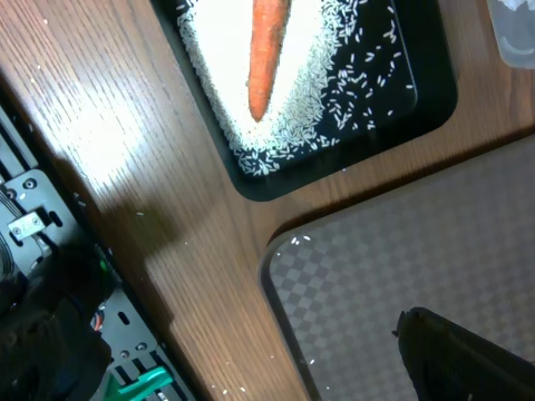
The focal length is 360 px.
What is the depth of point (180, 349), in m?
0.385
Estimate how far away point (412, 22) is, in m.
0.281
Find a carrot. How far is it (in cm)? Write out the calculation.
Pixel: (265, 50)
Edge pixels: (249, 59), (277, 61)
Apparent span = √((277 − 249)² + (61 − 59)²) = 28 px
Real span ≈ 2.2 cm
Distance from the camera = focal length × real span ÷ apparent span = 360 × 2.2 ÷ 28 = 28.3 cm
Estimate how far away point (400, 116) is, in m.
0.315
